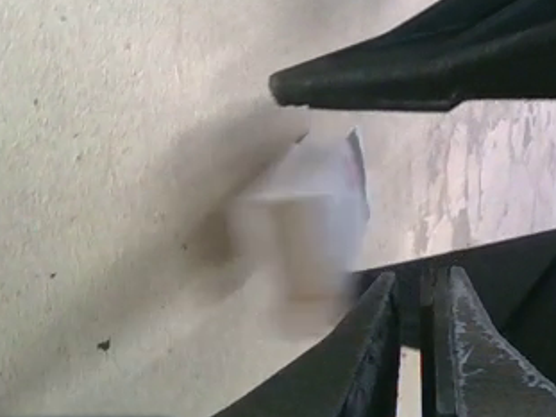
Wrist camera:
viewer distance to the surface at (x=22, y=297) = 6 inches
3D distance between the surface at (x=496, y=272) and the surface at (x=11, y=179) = 4 inches
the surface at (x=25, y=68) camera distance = 6 inches
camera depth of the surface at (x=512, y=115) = 16 inches
